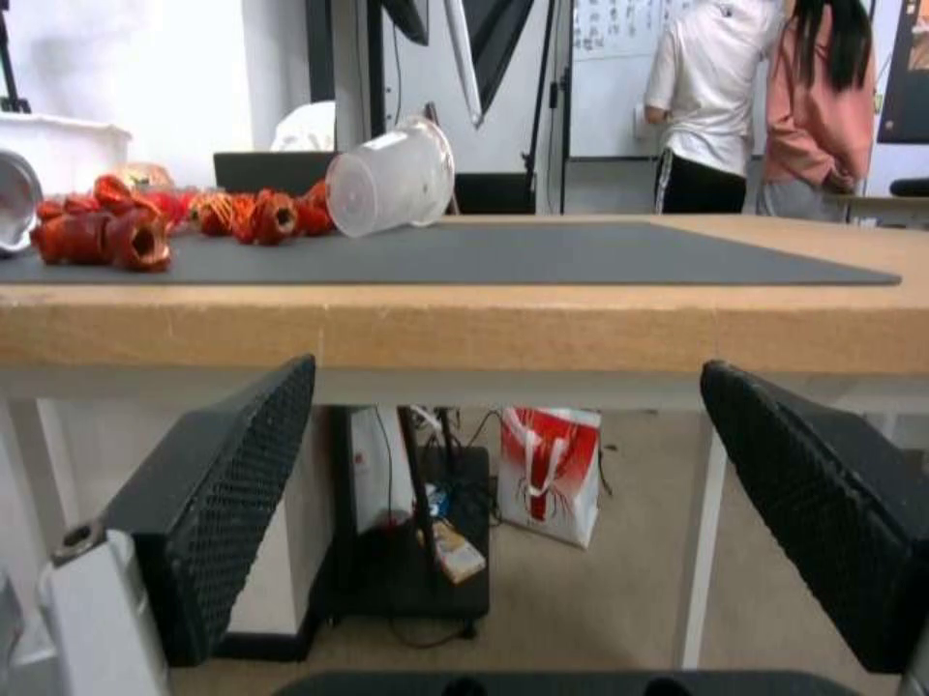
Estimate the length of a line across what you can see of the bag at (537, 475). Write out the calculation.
Physical span ~ 29.0 cm
Endpoints: (498, 474), (598, 479)
Apparent span = sqrt((598 - 498)**2 + (479 - 474)**2) = 100 px
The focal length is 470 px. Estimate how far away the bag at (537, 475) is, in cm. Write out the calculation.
Depth = focal length * physical span / apparent span = 470 * 29.0 / 100 = 136.3 cm
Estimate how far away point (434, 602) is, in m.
1.06
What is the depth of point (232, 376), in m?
0.19
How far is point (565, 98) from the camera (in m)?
2.38
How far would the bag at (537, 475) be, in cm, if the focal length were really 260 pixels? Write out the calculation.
Depth = focal length * physical span / apparent span = 260 * 29.0 / 100 = 75.4 cm
